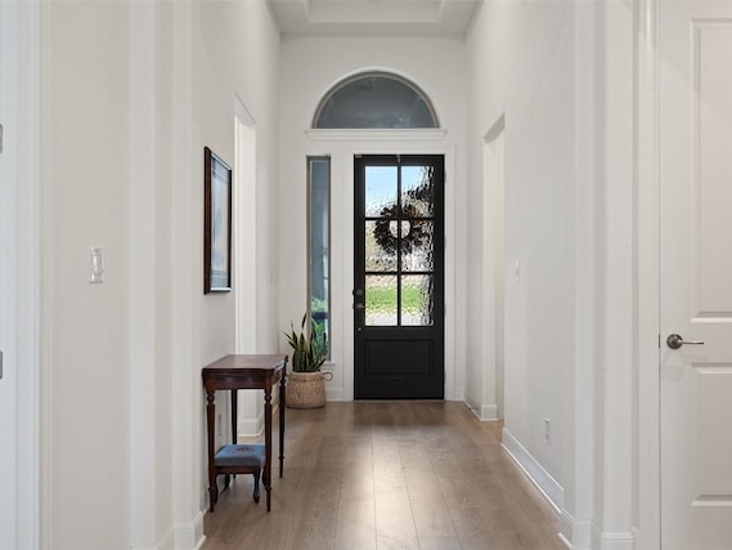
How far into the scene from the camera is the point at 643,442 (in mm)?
2638

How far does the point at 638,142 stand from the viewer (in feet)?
8.62

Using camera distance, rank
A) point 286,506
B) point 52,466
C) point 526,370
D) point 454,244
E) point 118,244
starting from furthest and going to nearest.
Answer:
point 454,244, point 526,370, point 286,506, point 118,244, point 52,466

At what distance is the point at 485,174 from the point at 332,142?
1.62m

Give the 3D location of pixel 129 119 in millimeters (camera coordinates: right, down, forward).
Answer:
(-875, -575, 2589)

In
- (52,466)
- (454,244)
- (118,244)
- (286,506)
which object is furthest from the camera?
(454,244)

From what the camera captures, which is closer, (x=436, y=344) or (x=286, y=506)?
(x=286, y=506)

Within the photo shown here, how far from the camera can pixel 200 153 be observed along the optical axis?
3093 mm

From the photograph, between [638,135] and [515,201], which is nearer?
[638,135]

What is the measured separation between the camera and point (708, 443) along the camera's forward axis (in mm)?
2671

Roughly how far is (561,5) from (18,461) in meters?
2.89

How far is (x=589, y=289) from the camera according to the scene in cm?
277

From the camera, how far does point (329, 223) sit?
6.51m

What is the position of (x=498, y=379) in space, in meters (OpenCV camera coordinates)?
(1.08, 0.85, 5.68)

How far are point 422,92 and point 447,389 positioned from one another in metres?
2.78

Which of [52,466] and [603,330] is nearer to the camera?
[52,466]

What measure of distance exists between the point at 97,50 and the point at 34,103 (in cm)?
48

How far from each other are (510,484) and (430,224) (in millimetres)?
3087

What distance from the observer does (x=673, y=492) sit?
2.65 m

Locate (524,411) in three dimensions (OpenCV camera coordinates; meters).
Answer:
(0.95, 0.82, 4.17)

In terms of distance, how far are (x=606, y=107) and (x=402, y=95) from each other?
13.4ft

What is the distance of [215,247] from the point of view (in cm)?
365

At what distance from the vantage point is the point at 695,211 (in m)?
2.67
